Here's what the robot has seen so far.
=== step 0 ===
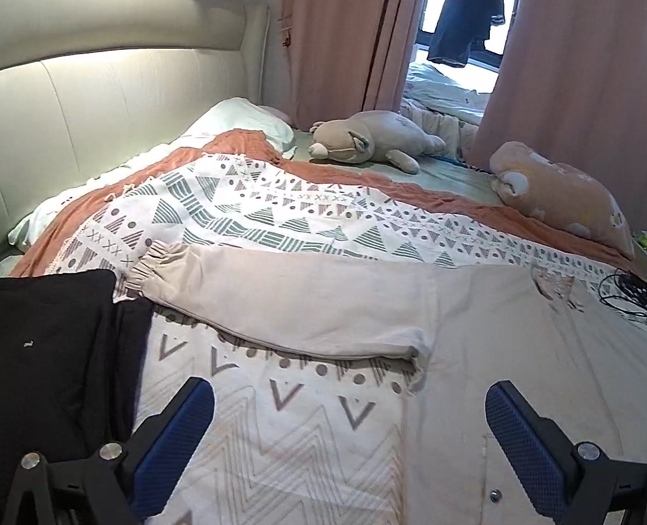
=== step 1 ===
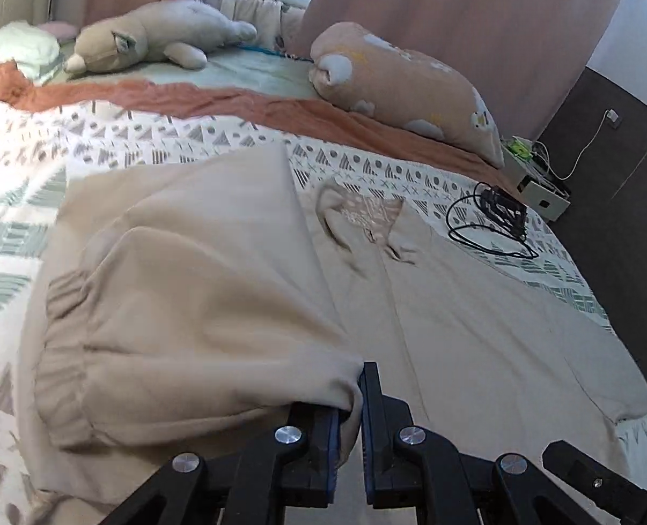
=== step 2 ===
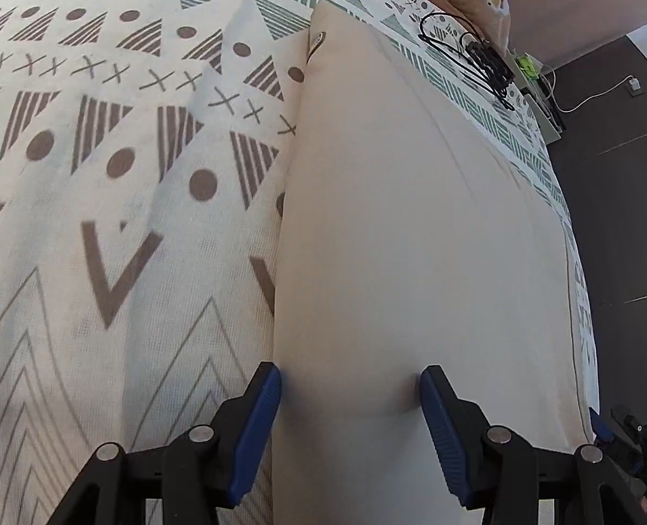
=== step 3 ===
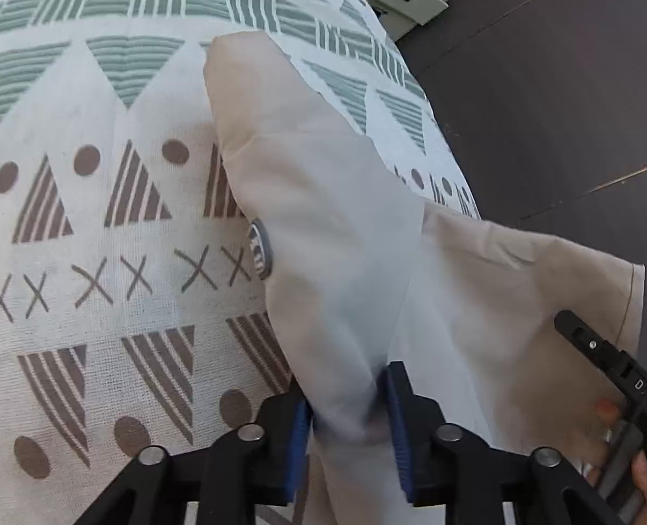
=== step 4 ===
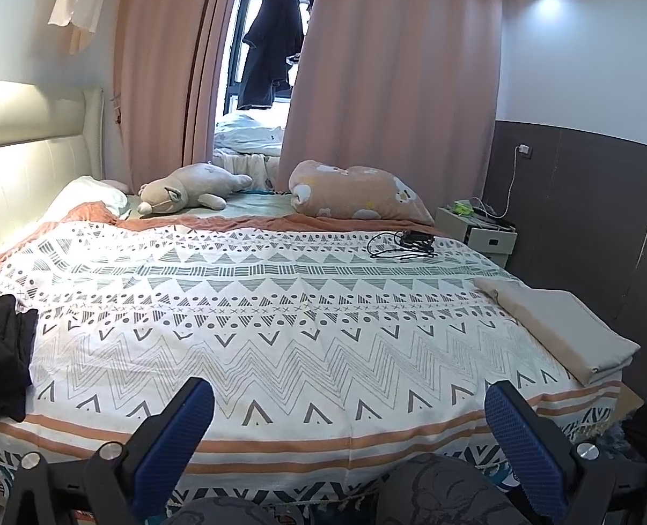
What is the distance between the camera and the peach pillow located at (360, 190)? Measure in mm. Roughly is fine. Around 1417 mm
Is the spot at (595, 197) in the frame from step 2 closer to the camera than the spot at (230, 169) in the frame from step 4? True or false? True
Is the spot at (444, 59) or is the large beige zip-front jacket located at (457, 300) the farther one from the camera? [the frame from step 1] The spot at (444, 59)
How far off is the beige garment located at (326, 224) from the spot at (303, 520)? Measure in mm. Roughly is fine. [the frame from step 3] Around 128 mm
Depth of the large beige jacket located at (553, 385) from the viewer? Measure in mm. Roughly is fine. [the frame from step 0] Around 365 mm
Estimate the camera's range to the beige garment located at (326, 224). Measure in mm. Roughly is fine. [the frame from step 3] Around 113 mm
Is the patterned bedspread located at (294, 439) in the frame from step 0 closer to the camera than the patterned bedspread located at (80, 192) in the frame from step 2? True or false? False
